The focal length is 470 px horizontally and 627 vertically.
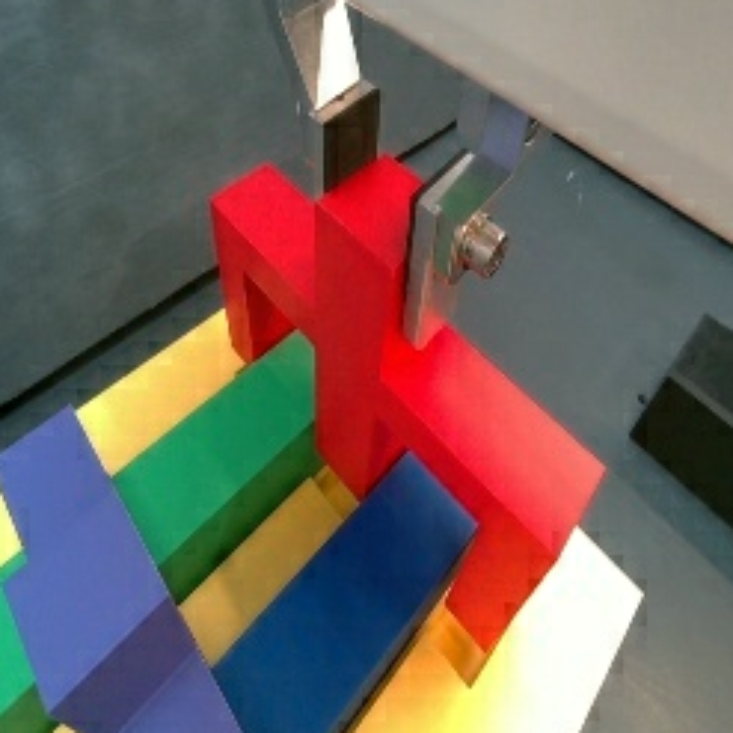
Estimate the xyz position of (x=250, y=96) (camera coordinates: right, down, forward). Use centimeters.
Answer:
(-9.4, -16.4, 37.2)

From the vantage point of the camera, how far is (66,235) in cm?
29.8

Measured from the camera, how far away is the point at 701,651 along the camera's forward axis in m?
0.248

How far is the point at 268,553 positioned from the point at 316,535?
0.069 feet

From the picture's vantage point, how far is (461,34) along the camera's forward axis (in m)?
0.075

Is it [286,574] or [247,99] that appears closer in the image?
[286,574]

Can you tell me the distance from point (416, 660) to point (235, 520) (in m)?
0.084

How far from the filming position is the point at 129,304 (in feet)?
1.052

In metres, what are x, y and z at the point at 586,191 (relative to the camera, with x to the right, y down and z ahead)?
(0.220, -0.131, 0.469)

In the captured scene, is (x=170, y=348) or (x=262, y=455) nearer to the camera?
(x=262, y=455)

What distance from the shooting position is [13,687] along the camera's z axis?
0.464ft

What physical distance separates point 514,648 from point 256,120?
33.6 cm

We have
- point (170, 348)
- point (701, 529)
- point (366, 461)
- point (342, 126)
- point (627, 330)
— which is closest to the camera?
point (342, 126)

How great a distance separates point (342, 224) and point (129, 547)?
8.6 cm

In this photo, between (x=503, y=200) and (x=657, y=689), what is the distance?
32.3 centimetres

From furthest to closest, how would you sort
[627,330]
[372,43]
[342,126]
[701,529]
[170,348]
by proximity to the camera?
[372,43], [627,330], [701,529], [170,348], [342,126]

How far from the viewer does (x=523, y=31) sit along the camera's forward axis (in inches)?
2.66

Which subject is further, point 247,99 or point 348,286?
point 247,99

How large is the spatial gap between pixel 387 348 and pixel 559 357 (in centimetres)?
24.8

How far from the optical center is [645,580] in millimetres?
265

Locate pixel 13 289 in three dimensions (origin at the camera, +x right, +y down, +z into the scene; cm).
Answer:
(-22.1, -3.6, 28.2)

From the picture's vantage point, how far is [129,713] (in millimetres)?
127

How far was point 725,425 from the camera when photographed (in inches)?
10.50
